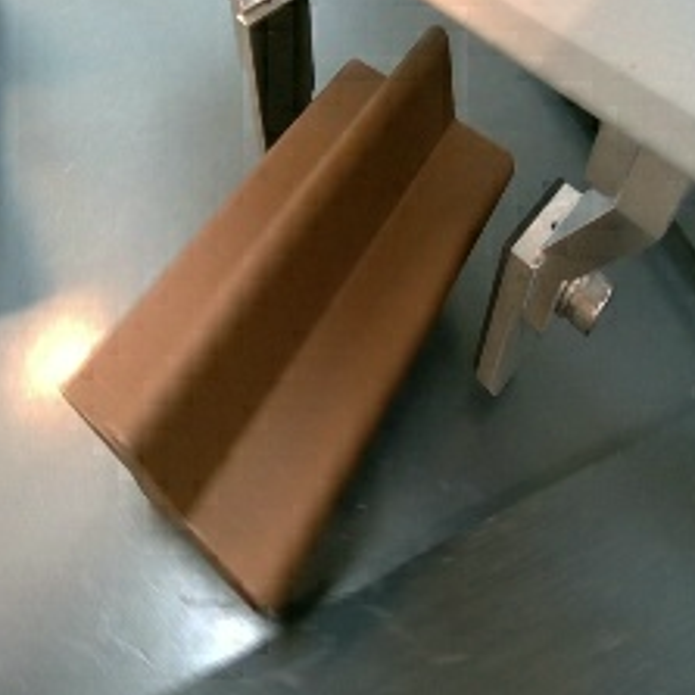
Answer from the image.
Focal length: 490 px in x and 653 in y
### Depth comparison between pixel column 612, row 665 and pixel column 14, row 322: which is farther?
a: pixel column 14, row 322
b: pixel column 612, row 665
a

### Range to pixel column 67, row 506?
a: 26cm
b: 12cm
b

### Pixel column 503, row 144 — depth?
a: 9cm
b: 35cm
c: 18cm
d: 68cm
c

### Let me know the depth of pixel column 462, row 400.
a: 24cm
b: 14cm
b

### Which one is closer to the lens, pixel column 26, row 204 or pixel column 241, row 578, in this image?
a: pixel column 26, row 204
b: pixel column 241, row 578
b

